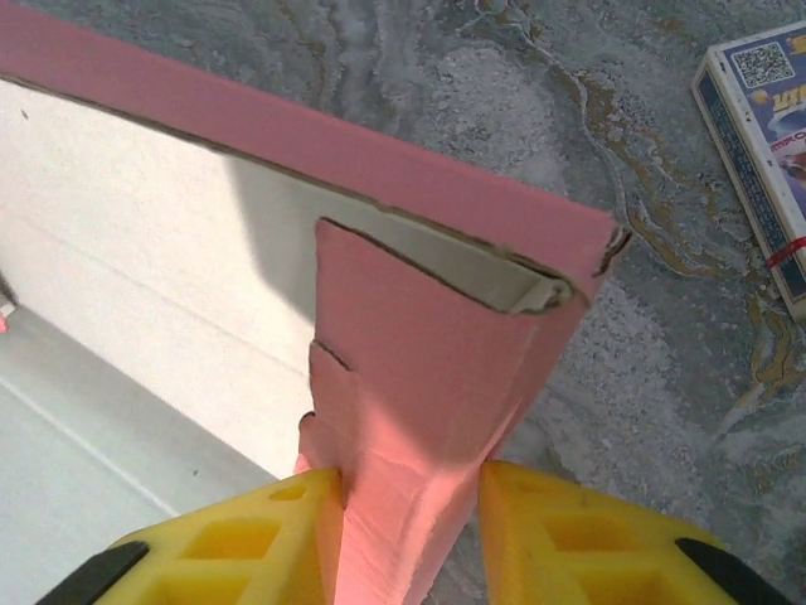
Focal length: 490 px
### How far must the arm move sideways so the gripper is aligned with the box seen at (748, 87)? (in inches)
right: 4.1 in

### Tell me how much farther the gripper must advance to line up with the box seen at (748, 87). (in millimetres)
93 mm

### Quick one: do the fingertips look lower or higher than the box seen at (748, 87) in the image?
lower

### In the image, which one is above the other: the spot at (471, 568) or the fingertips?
the fingertips

